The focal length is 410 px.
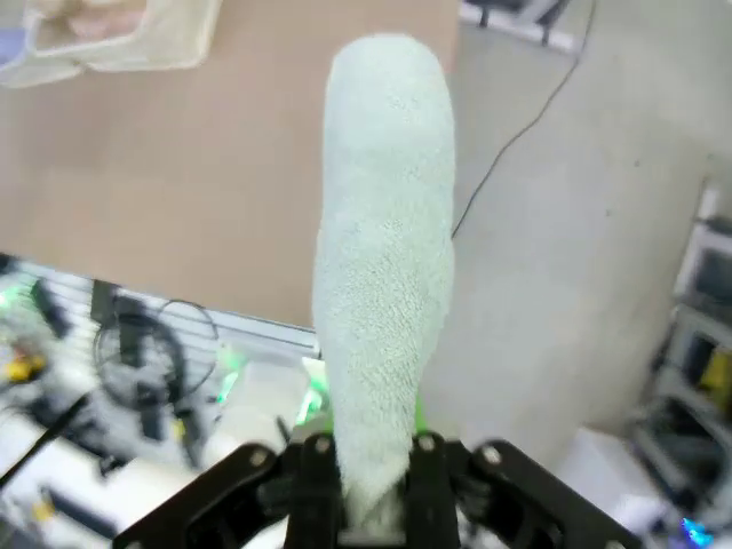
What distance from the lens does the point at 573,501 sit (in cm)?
8.1

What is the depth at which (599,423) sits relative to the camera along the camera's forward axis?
161.5cm

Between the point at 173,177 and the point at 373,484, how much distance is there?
538 millimetres

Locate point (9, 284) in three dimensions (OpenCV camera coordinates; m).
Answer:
(-0.856, 0.003, 0.732)

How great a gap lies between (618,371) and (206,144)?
1754 mm

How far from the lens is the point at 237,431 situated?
1.764 feet

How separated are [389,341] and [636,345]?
182.0 cm

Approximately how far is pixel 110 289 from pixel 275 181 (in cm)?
45.7

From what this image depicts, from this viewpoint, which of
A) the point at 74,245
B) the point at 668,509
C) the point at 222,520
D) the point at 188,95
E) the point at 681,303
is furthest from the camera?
the point at 681,303

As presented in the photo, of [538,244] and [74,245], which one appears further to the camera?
[538,244]

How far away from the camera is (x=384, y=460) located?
102 millimetres

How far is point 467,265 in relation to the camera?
4.809ft

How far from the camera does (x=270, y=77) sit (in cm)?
48.0

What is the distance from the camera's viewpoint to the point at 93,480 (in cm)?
78.9

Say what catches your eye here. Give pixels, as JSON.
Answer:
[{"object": "pale grey-teal towel", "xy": [383, 251]}]

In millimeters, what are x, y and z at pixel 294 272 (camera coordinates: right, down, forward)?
(-96, -14, 548)

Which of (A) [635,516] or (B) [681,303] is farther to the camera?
(B) [681,303]

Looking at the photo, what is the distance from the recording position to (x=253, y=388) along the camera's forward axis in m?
0.65
